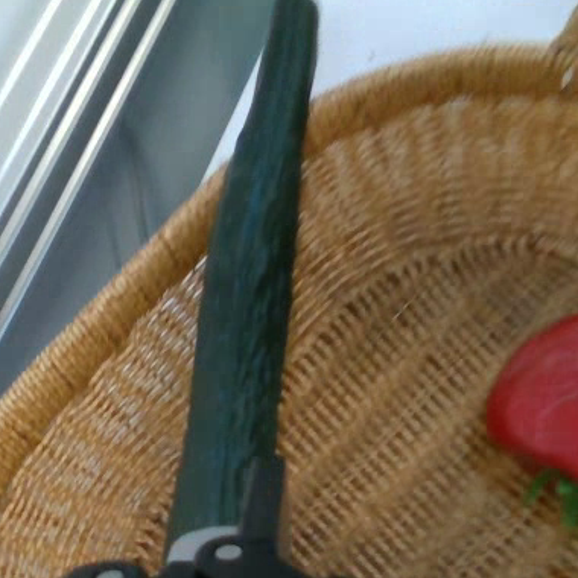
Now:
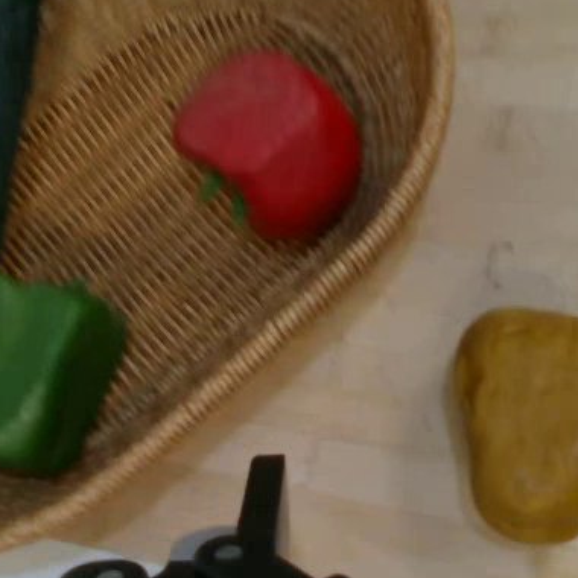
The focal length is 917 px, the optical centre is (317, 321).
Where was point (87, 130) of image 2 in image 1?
[331, 397]
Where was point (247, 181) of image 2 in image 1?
out of view
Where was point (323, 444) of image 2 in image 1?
out of view
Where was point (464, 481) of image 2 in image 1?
out of view
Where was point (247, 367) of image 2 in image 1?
out of view
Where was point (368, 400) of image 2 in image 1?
out of view
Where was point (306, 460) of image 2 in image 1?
out of view
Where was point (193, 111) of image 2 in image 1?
[523, 397]
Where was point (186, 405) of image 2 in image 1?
out of view
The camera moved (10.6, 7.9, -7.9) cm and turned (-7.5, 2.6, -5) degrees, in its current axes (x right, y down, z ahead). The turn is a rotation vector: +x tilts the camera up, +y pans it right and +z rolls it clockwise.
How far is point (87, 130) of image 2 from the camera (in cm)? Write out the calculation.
Match in image 1: (331, 397)
Lens distortion: small
Without the rotation = (331, 397) rotated by (7.5, -2.6, 5) degrees = (288, 276)
Shift in x = 288 - 87 = 201 px
Pixels from centre = 288 - 317 = -29 px
Depth = (focal length × move right - pixels from centre × move ahead) / shift = (917 × 10.6 - (-29) × (-7.9)) / 201 = (9720.2 - 229.1) / 201 = 9491.1 / 201 = 47.2 cm
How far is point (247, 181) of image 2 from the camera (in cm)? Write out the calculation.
Match in image 1: out of view, so can't triangulate
Depth by eye ≈ 37.4 cm
